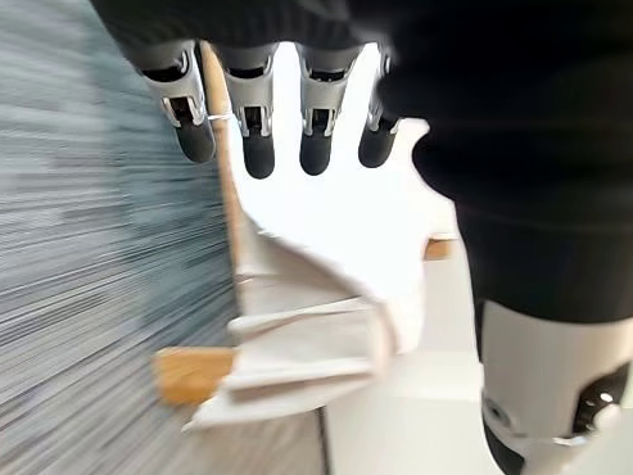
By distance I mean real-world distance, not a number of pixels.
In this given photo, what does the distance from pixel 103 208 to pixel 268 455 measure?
1007 millimetres

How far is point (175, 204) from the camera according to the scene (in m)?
0.88

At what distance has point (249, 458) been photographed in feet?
3.86

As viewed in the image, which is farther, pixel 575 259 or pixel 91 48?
pixel 91 48

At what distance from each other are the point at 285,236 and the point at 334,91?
48.6 cm

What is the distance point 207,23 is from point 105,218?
712 millimetres

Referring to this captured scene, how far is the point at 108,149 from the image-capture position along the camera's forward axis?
0.71 metres

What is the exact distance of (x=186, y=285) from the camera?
0.91 meters

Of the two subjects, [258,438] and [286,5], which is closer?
[286,5]

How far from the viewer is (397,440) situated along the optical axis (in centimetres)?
190.6

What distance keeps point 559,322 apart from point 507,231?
0.02 meters

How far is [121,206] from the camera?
2.411ft

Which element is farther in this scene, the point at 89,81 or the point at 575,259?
the point at 89,81

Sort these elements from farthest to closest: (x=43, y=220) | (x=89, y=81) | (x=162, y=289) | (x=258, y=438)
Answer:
(x=258, y=438), (x=162, y=289), (x=89, y=81), (x=43, y=220)

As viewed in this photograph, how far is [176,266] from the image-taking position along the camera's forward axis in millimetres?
874

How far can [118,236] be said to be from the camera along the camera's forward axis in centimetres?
72.6

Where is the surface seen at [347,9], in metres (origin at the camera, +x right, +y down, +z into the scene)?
(0.005, -0.035, 0.064)

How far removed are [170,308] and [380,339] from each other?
45.1 centimetres

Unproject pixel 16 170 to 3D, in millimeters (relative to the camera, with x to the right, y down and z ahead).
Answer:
(-415, -93, 559)

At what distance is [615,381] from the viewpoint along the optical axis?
0.08 meters

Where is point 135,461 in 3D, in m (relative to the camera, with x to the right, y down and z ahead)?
(-0.343, 0.425, 0.743)

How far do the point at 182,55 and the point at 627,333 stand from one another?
0.12 meters

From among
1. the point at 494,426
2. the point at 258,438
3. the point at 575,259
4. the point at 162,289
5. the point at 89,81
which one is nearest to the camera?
the point at 575,259
